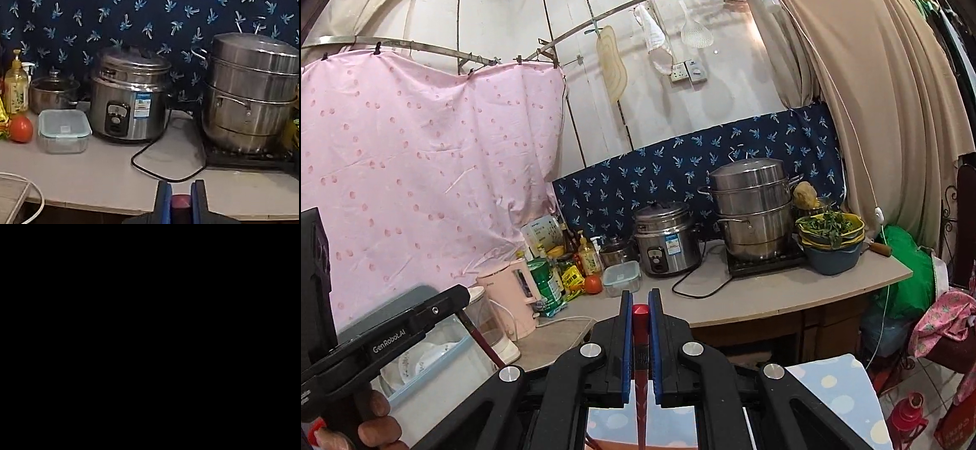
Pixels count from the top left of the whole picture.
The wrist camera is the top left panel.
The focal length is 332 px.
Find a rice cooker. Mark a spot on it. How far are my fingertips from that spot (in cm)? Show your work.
Where the fingertips would meet: at (180, 189), depth ≈ 13.1 cm
Rice cooker: at (129, 99), depth ≈ 94.0 cm
Ahead = object depth - fingertip depth = 94.0 - 13.1 = 80.9 cm
Right of the fingertips ≈ -14.7 cm
Down from the fingertips ≈ -4.6 cm
Distance = sqrt(ahead^2 + right^2 + down^2) = sqrt(80.9^2 + (-14.7)^2 + (-4.6)^2) = 82.4 cm
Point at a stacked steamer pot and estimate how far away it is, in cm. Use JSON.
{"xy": [253, 93], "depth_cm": 88.8}
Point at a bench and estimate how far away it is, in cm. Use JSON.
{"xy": [126, 174], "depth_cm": 83.9}
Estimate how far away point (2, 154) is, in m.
0.810
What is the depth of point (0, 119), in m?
0.896
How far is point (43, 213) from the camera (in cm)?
82.6
